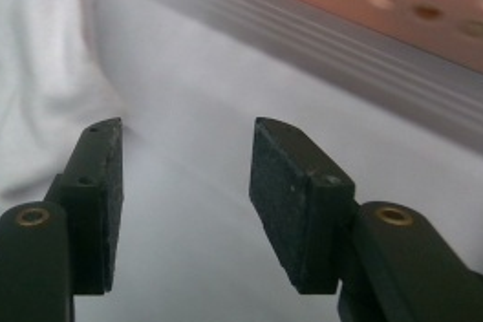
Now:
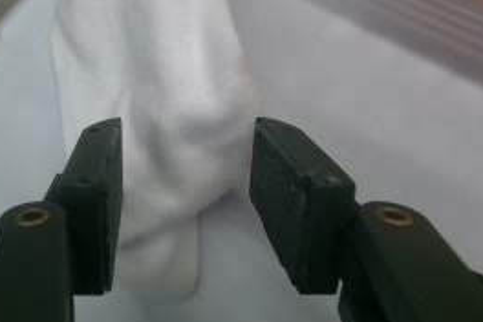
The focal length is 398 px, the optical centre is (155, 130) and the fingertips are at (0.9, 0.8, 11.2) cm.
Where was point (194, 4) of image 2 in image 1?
[57, 16]
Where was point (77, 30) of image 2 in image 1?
out of view
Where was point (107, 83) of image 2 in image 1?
[8, 79]
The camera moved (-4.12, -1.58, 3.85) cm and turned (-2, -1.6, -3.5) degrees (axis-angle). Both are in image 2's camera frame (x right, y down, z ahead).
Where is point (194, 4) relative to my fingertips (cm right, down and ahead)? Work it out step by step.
Same point in image 1: (57, 16)
Lens distortion: small
With the camera's turn undone = (57, 16) rotated by (2, 1.6, 3.5) degrees = (75, -4)
Disparity in x = 75 - 194 = -119 px
Pixels from centre = 75 - 155 = -80 px
Depth = (focal length × move right - pixels from centre × move ahead) / disparity = (398 × (-4.12) - (-80) × 3.85) / (-119) = (-1639.76 - (-308)) / (-119) = -1331.76 / (-119) = 11.2 cm
Right of the camera = (x - centre x) × depth / focal length = (194 - 155) × 11.2 / 398 = 1.1 cm
Down from the camera = (y - centre y) × depth / focal length = (4 - 130) × 11.2 / 398 = -3.5 cm
Offset = (right, down, depth) - fingertips = (1.1, -3.5, 11.2) - (0.9, 0.8, 11.2) = (0.2, -4.3, 0.0) cm
Between the fingers? no
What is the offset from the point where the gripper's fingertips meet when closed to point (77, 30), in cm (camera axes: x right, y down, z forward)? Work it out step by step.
Same point in image 1: out of view, so can't triangulate
Estimated depth ≈ 13.8 cm
Right of the camera = (x - centre x) × depth / focal length = (77 - 155) × 13.8 / 398 = -2.7 cm
Down from the camera = (y - centre y) × depth / focal length = (30 - 130) × 13.8 / 398 = -3.5 cm
Offset = (right, down, depth) - fingertips = (-2.7, -3.5, 13.8) - (0.9, 0.8, 11.2) = (-3.6, -4.3, 2.6) cm
Between the fingers? no
